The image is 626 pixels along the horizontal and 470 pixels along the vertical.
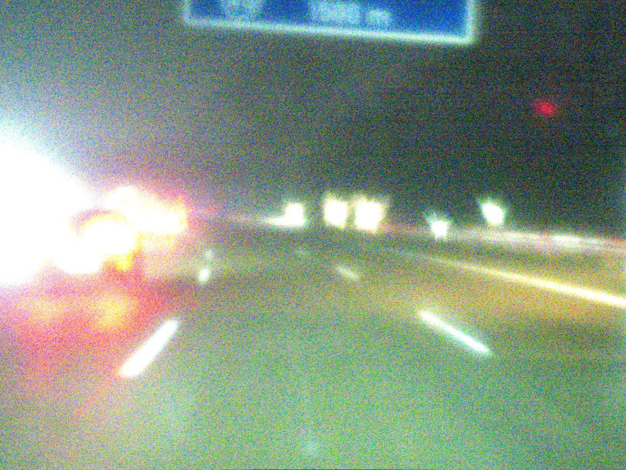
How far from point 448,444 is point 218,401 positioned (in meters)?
2.54

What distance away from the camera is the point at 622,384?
1194cm

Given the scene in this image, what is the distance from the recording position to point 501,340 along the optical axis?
1605cm

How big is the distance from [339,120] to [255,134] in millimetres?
1920

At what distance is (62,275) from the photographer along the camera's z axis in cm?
2375

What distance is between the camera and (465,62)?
3011 centimetres

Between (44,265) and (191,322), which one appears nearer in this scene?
(191,322)

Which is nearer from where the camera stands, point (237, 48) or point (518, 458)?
point (518, 458)

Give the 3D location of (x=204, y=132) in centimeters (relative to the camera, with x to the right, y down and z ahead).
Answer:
(-243, -229, 3015)

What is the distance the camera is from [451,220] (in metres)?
64.5

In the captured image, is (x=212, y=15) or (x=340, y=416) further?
(x=212, y=15)

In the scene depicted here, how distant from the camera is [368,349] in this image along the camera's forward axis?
593 inches

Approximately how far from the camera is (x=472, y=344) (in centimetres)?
1594

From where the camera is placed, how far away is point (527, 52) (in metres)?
30.1

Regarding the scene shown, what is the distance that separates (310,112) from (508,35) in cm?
475

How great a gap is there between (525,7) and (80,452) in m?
23.2

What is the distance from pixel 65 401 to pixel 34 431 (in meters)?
1.59

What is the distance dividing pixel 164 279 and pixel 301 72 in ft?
25.5

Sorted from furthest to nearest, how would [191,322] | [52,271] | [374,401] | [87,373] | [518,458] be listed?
[52,271] → [191,322] → [87,373] → [374,401] → [518,458]

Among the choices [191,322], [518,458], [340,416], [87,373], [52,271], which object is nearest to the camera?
[518,458]

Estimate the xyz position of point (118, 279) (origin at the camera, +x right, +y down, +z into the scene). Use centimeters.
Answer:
(-348, 79, 2397)

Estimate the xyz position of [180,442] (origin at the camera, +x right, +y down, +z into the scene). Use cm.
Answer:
(-88, 137, 891)

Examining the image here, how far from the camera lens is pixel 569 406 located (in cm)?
1045
